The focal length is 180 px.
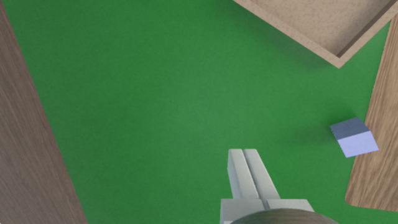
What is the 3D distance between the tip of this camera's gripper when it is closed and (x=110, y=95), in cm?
27.1

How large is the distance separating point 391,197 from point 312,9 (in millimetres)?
282

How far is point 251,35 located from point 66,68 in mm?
318

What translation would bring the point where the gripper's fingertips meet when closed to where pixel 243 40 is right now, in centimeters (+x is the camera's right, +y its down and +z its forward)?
(2.0, -12.4, 7.5)

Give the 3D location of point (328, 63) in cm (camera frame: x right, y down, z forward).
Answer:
(14.5, -5.4, 20.7)

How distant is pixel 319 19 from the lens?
0.617 ft

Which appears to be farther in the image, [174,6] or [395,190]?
[395,190]

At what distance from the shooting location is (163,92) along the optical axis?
0.290 m

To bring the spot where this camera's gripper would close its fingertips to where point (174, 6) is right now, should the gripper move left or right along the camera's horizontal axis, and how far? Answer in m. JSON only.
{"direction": "left", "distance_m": 0.064}

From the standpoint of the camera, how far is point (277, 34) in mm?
208

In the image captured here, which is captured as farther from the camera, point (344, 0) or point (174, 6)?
point (174, 6)

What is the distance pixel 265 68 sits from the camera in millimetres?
229

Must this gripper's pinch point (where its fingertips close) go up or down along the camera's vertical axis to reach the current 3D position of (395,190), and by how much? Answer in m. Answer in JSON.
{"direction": "down", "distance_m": 0.069}

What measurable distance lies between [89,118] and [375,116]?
1.497ft

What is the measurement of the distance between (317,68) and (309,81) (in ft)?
0.054

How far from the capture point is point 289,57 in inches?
8.48

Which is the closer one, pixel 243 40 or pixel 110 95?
pixel 243 40

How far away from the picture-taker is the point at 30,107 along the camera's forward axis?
1573 mm

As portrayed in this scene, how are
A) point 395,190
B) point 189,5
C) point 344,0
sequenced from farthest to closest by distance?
point 395,190, point 189,5, point 344,0

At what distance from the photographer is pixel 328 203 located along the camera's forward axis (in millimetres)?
297

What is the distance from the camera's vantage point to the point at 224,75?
0.248 meters

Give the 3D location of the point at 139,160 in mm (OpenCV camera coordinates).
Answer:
(-126, 103, 389)

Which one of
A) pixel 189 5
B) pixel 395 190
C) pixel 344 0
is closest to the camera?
pixel 344 0

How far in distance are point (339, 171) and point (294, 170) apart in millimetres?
59

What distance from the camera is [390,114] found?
21.2 cm

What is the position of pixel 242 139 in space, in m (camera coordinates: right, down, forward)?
(0.069, 0.043, 0.288)

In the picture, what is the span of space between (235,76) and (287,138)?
11.8 centimetres
